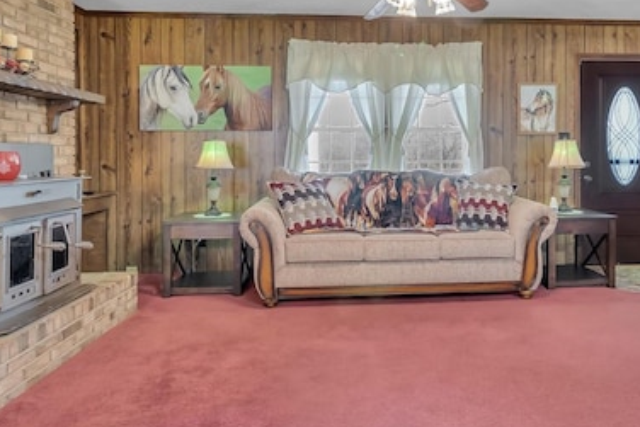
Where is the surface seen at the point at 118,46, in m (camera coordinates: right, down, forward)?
(-1.77, -1.50, 4.94)

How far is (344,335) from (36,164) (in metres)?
2.11

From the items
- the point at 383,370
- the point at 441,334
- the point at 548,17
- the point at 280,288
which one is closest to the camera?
the point at 383,370

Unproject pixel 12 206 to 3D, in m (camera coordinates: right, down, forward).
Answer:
(-1.47, -0.05, 2.83)

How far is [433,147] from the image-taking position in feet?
16.2

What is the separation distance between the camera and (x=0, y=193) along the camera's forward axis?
8.93ft

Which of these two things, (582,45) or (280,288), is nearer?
(280,288)

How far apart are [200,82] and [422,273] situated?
104 inches

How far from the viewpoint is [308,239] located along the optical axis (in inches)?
155

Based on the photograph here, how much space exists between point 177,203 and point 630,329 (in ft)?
12.4

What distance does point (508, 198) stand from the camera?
413cm

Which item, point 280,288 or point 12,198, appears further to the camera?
point 280,288

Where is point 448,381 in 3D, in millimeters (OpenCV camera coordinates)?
(606, 776, 2531)

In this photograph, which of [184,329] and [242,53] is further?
[242,53]

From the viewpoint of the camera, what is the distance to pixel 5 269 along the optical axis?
9.01ft

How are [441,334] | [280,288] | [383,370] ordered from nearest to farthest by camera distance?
[383,370], [441,334], [280,288]

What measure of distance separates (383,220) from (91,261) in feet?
8.46

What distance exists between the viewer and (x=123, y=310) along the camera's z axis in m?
3.70

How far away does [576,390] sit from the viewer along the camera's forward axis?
2362 millimetres

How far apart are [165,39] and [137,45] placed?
256mm

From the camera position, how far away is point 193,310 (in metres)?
3.92

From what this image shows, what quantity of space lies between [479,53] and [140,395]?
3.86m

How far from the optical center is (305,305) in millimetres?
3963
